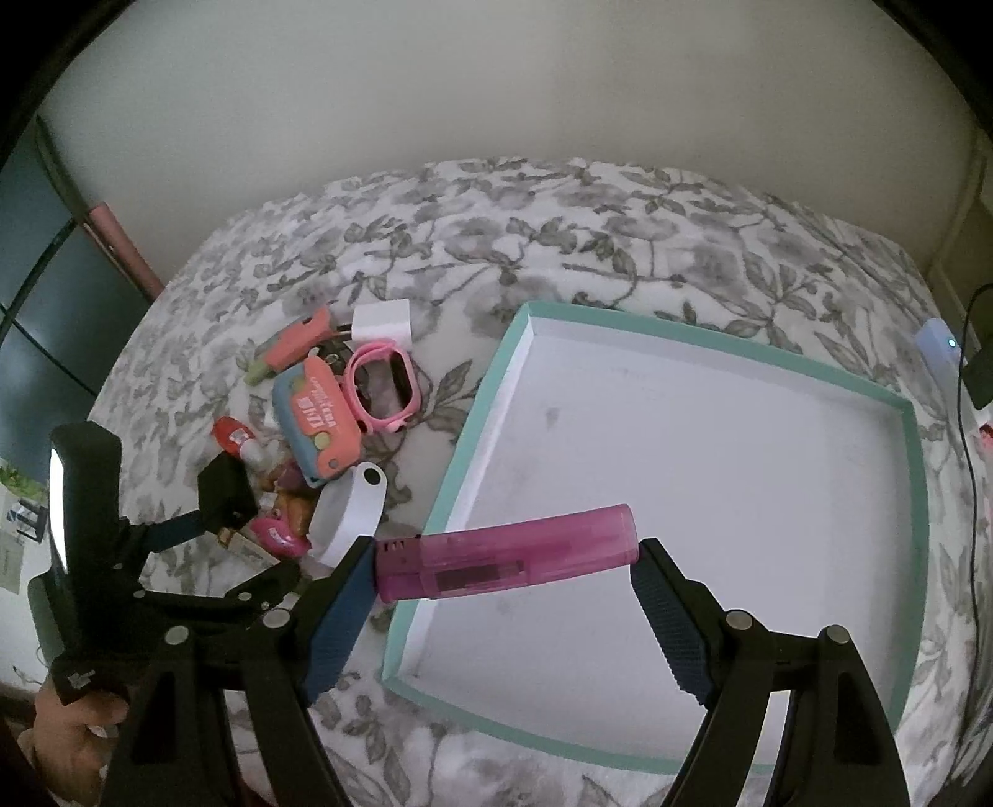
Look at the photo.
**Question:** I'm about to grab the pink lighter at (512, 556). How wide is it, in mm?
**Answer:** 19 mm

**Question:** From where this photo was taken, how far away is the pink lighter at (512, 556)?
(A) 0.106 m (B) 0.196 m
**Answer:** A

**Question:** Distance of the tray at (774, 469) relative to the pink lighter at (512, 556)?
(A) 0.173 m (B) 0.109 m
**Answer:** A

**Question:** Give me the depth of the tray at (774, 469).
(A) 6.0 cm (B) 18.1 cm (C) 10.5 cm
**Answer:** B

